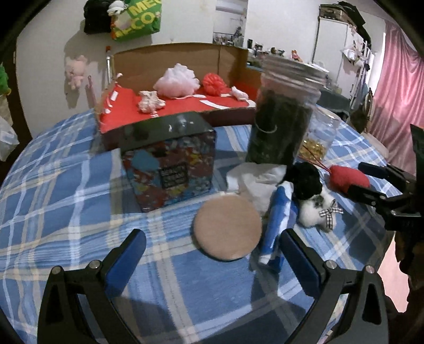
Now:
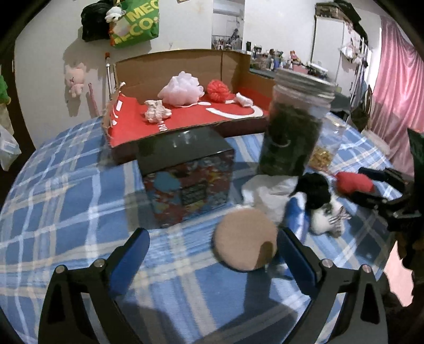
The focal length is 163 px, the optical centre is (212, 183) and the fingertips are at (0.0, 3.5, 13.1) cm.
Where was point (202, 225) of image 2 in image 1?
[183, 210]
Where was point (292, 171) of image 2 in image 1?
[280, 159]
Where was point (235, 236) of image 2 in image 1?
[217, 223]
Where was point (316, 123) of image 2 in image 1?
[305, 110]
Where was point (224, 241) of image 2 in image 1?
[205, 228]
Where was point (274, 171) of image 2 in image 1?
[262, 159]
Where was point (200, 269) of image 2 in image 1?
[178, 255]
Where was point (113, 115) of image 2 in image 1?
[107, 104]
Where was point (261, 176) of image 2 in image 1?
[248, 164]
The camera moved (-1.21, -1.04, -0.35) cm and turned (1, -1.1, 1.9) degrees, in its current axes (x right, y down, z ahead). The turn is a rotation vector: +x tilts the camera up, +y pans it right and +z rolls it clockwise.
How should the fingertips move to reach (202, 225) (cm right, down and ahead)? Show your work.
In image 1: (183, 210)
Lens distortion: small
Corrected for the turn = (183, 210) rotated by (-1, 1.1, -1.9) degrees = (187, 214)
Parallax in x = 187 − 202 = -15 px
Pixels from centre = 187 − 212 = -25 px
Depth = (focal length × move right − pixels from centre × move ahead) / parallax = (163 × (-1.21) − (-25) × (-0.35)) / (-15) = (-197.23 − 8.75) / (-15) = -205.98 / (-15) = 13.7 cm
Right of the camera = (x − centre x) × depth / focal length = (202 − 212) × 13.7 / 163 = -0.8 cm
Down from the camera = (y − centre y) × depth / focal length = (225 − 183) × 13.7 / 163 = 3.5 cm
From the fingertips = (right, down, depth) − fingertips = (-0.8, 3.5, 13.7) − (0.0, 3.5, 13.1) = (-0.8, 0.0, 0.6) cm
Is that point where the fingertips would close? maybe
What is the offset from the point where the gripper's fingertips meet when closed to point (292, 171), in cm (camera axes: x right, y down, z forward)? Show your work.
In image 1: (280, 159)
Lens distortion: small
Corrected for the turn = (280, 159) rotated by (-1, 1.1, -1.9) degrees = (283, 159)
Parallax in y = 159 − 171 = -12 px
Pixels from centre = 159 − 183 = -24 px
Depth = (focal length × move down − pixels from centre × move ahead) / parallax = (163 × (-1.04) − (-24) × (-0.35)) / (-12) = (-169.52 − 8.4) / (-12) = -177.92 / (-12) = 14.8 cm
Right of the camera ≈ 8.0 cm
Down from the camera ≈ -1.2 cm
From the fingertips = (right, down, depth) − fingertips = (8.0, -1.2, 14.8) − (0.0, 3.5, 13.1) = (8.0, -4.7, 1.7) cm
Is that point where the fingertips would close? no
